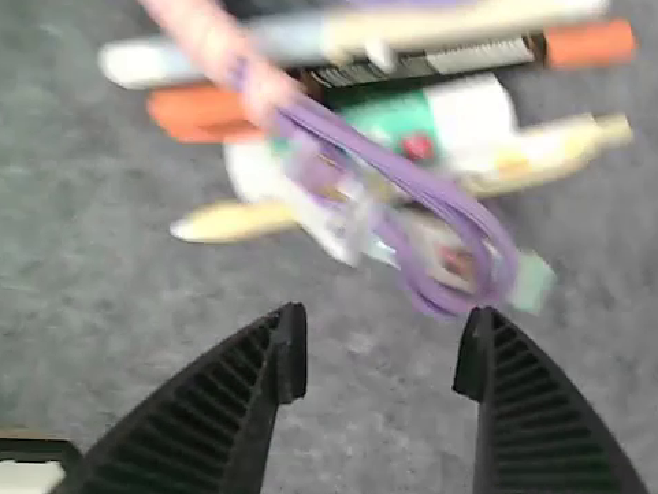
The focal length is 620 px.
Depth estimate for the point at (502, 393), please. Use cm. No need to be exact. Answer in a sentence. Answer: The point at (502, 393) appears at a camera distance of 10 cm.
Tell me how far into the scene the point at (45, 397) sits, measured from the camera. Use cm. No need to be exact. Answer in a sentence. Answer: From the viewpoint of this photo, the point at (45, 397) is 23 cm away.
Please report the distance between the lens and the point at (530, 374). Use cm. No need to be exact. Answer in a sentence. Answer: By my estimate, the point at (530, 374) is 11 cm from the camera.
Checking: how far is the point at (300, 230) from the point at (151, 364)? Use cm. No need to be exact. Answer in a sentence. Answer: The distance separating the point at (300, 230) and the point at (151, 364) is roughly 7 cm.
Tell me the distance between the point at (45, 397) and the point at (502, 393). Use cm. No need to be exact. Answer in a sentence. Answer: The distance separating the point at (45, 397) and the point at (502, 393) is roughly 18 cm.
